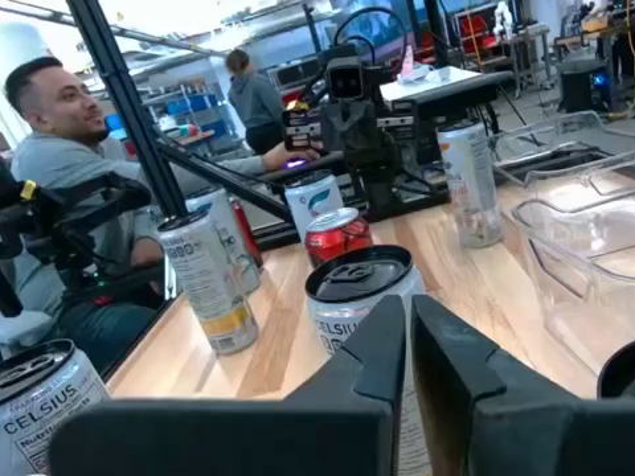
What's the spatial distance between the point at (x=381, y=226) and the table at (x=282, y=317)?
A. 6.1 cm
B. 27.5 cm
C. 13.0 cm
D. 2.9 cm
B.
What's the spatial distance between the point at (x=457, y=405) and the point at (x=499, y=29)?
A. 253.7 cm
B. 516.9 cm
B.
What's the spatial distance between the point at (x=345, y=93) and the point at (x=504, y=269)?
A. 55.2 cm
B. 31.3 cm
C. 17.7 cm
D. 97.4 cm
B.
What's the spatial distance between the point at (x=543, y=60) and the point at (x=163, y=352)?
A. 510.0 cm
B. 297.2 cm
A.
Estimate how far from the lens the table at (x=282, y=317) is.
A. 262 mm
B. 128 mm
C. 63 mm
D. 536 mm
D.
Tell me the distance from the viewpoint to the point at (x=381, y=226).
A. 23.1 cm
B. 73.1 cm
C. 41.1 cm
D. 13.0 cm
B.
